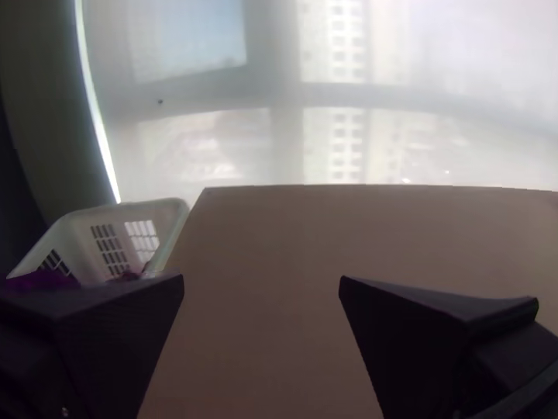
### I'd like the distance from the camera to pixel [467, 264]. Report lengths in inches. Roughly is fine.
13 in

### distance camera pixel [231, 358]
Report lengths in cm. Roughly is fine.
24 cm

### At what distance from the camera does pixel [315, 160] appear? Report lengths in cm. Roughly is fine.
71 cm

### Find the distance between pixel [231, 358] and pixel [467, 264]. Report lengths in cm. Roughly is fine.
36 cm

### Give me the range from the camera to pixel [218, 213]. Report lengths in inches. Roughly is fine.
19 in

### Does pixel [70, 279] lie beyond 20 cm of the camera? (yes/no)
yes

